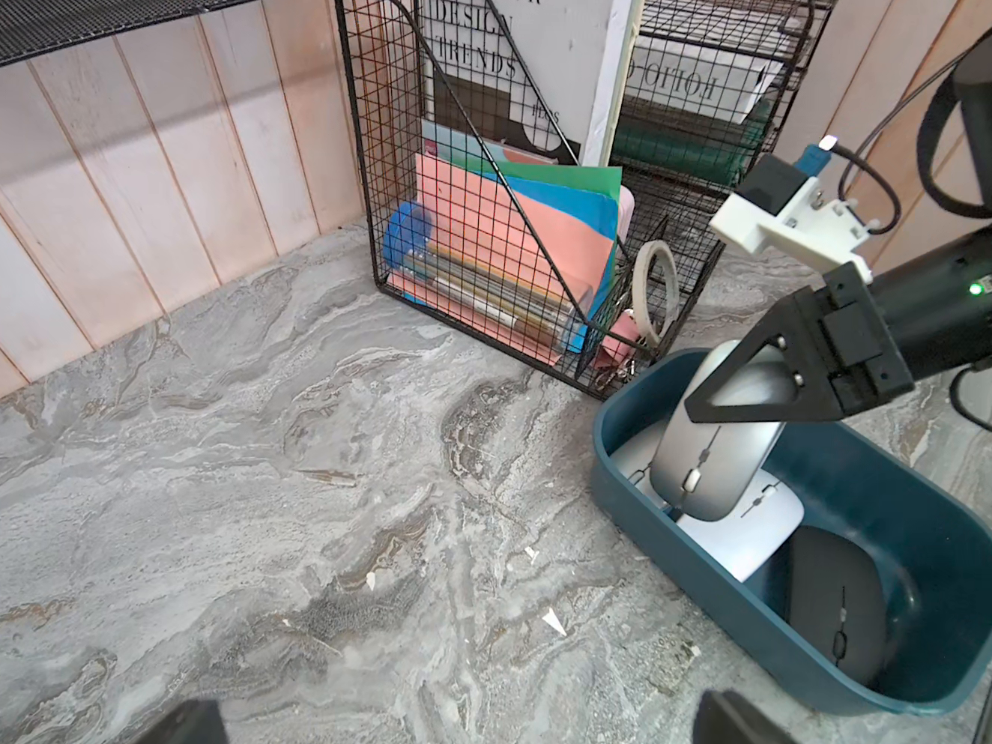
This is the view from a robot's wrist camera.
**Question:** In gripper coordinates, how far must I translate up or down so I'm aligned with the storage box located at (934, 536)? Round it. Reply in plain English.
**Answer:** The gripper's vertical error to the storage box located at (934, 536), expressed in its own frame, is 13 cm down.

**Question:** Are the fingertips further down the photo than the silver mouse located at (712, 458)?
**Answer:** Yes.

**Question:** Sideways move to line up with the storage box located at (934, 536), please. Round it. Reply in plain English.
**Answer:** Compared with the fingertips, the storage box located at (934, 536) sits off to the side by 32 cm right.

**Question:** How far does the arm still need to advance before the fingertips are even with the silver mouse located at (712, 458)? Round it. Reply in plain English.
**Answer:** The silver mouse located at (712, 458) lies ahead of the gripper tips, along the gripper axis, by 22 cm.

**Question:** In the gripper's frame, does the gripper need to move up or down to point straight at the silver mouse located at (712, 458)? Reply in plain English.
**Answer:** To aim directly at the silver mouse located at (712, 458), the end effector must shift, in its own frame, down.

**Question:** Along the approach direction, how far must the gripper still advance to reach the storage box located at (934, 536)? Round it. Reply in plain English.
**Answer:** For the fingertips to be even with the storage box located at (934, 536), the arm must advance 21 cm.

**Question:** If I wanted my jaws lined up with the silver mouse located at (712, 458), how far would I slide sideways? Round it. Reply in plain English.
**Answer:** Seen from the wrist camera, the silver mouse located at (712, 458) is offset from the fingertips by 16 cm right.

